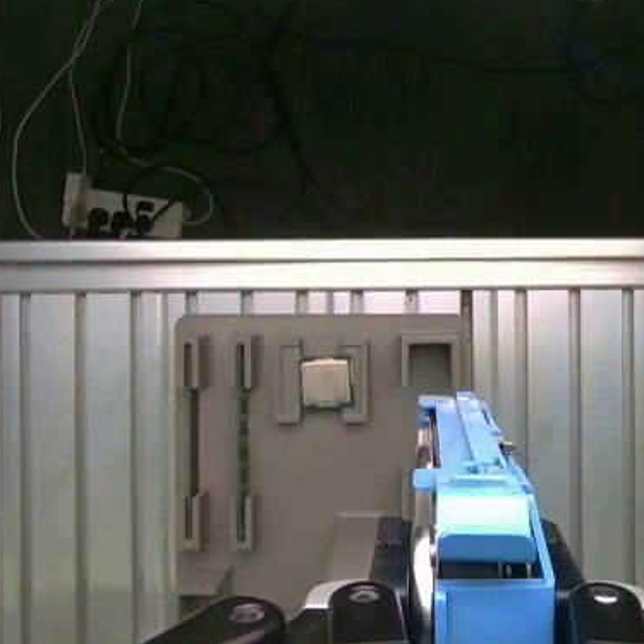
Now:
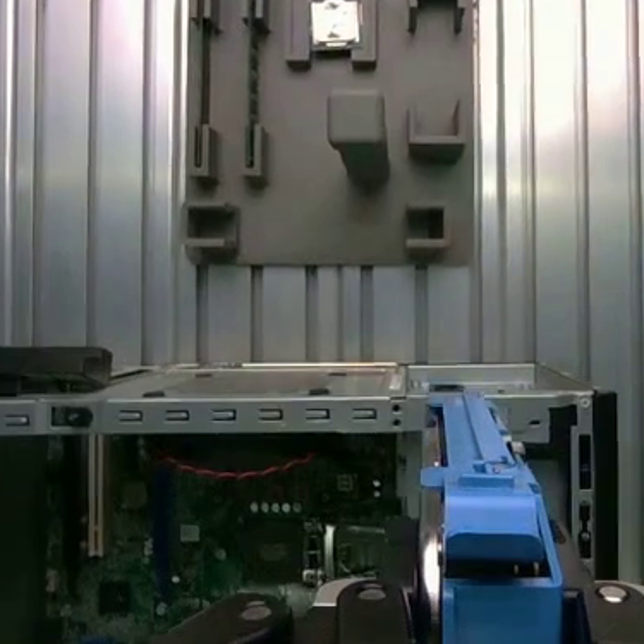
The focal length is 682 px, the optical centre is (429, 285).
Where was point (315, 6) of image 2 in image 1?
[305, 365]
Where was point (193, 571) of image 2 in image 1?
out of view
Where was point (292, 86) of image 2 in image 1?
[283, 442]
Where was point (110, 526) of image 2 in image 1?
out of view
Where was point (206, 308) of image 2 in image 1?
out of view
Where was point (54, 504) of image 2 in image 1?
out of view
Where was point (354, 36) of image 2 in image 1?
[345, 397]
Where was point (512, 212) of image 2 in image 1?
hidden
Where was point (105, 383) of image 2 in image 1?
out of view
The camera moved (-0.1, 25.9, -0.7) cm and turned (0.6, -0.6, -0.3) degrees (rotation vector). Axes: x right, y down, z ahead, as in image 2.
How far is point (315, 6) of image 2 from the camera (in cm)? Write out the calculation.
Match in image 1: (305, 365)
Lens distortion: small
Without the rotation = (305, 365) rotated by (-0.6, 0.6, 0.3) degrees = (312, 371)
Parallax in y = 371 - 6 = 365 px
Pixels from centre = 371 - 285 = 86 px
Depth = (focal length · move down - pixels from centre · move ahead) / parallax = (682 · 25.9 - 86 · (-0.7)) / 365 = (17663.8 - (-60.2)) / 365 = 17724 / 365 = 48.6 cm
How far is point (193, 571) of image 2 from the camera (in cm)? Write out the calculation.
Match in image 1: out of view, so can't triangulate
Depth by eye ≈ 46.8 cm
